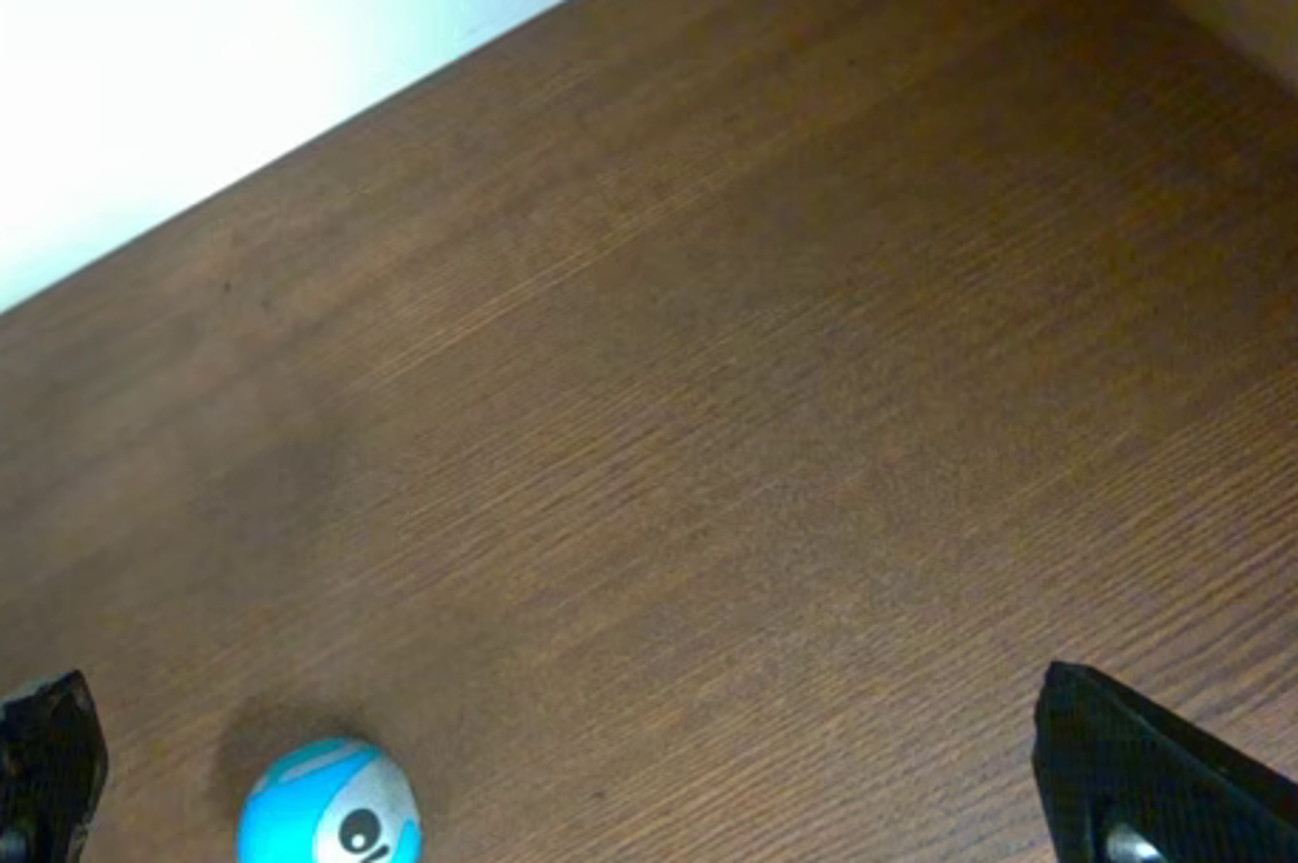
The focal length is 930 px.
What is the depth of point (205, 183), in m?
0.463
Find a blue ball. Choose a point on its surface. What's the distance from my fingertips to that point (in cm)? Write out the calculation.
Where the fingertips would meet: at (540, 723), depth: about 9.5 cm
Blue ball: at (333, 838), depth: about 28.1 cm
Forward = object depth - fingertip depth = 28.1 - 9.5 = 18.6 cm
Right of the fingertips: about -6.4 cm
Down from the fingertips: about 10.4 cm
Total distance = sqrt(forward^2 + right^2 + down^2) = sqrt(18.6^2 + (-6.4)^2 + 10.4^2) = 22.3 cm
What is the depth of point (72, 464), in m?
0.418
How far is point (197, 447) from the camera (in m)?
0.411
